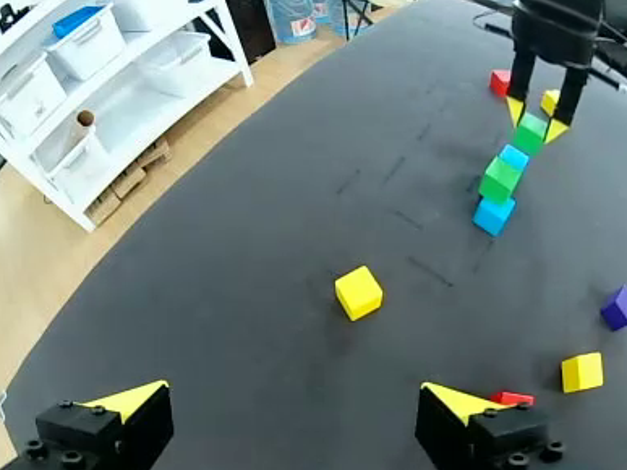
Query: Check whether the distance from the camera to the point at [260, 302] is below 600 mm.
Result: Yes.
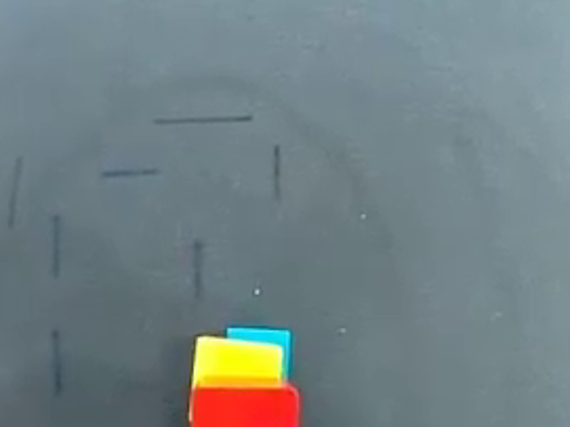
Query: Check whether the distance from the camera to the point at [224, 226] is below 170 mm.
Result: No.
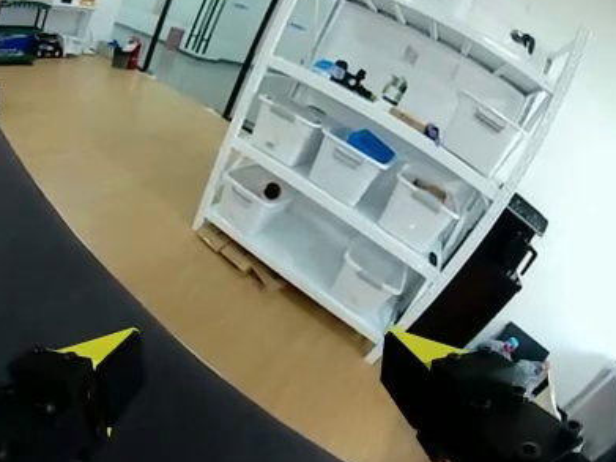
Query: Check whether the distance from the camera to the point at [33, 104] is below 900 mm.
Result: No.
